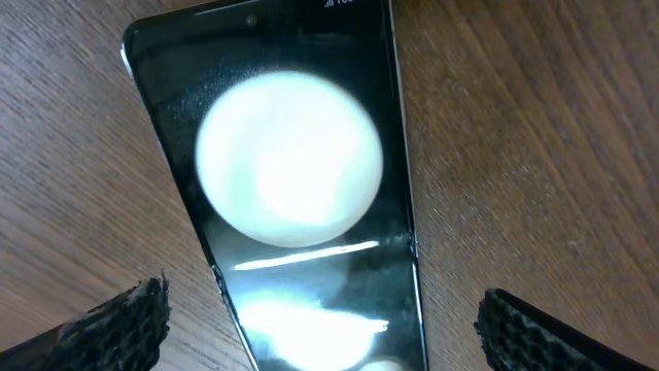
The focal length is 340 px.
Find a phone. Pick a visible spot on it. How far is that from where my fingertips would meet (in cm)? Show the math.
Where the fingertips would meet: at (327, 304), depth ~ 9.5 cm
Phone: at (323, 298), depth ~ 12.7 cm
Forward = object depth - fingertip depth = 12.7 - 9.5 = 3.2 cm
Right of the fingertips ~ -0.2 cm
Down from the fingertips ~ 0.9 cm
Straight-line distance = sqrt(forward**2 + right**2 + down**2) = sqrt(3.2**2 + (-0.2)**2 + 0.9**2) = 3.3 cm
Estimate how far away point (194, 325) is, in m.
0.14
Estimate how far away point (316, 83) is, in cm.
9.6
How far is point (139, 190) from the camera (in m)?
0.12
